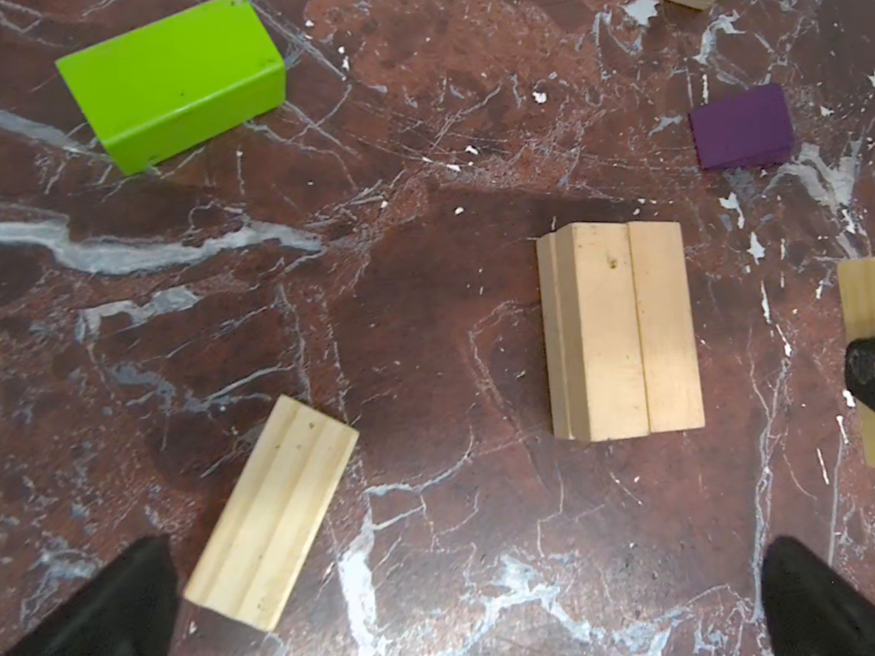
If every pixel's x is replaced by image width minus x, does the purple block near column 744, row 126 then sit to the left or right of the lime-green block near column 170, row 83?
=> left
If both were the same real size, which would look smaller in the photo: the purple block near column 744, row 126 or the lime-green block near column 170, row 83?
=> the purple block
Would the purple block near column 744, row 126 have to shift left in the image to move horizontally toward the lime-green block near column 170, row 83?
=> yes
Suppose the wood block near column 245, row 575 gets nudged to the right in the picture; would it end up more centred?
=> yes
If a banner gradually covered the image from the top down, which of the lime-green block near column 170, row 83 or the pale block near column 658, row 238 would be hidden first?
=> the lime-green block
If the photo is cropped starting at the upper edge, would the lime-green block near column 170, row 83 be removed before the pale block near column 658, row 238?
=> yes
